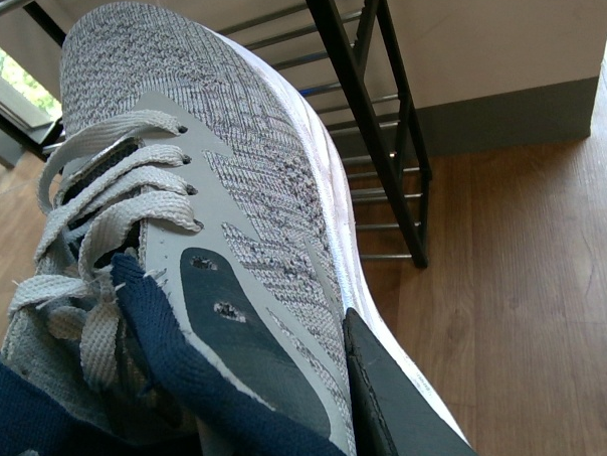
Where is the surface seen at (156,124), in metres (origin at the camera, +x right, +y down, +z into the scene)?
(-0.040, -0.028, 0.109)

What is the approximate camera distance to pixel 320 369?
2.76 inches

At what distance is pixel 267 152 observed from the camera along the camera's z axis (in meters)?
0.113

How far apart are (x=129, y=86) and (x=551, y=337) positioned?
621 millimetres

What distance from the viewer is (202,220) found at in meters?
0.082

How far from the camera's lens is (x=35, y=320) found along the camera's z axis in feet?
0.279

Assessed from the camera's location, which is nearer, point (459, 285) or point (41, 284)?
point (41, 284)

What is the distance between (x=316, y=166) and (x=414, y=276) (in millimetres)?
598

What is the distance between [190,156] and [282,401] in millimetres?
65

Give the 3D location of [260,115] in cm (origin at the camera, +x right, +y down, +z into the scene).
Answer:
(-1.3, -3.4, 12.2)

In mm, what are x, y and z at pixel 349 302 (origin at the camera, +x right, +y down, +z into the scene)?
(11, 17, 94)

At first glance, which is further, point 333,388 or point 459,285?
point 459,285

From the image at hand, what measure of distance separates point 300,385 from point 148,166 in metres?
0.060

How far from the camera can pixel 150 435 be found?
0.087 metres

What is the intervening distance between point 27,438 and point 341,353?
0.209 ft

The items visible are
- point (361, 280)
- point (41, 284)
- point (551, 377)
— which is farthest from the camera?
point (551, 377)

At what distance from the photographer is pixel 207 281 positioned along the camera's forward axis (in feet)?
0.230

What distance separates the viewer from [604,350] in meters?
0.527

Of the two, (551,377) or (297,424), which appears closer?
(297,424)

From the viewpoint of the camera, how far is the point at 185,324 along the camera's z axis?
63 millimetres

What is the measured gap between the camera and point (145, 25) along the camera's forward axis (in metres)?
0.144

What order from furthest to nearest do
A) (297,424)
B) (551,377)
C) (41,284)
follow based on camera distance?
(551,377)
(41,284)
(297,424)

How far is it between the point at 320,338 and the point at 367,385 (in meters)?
0.012
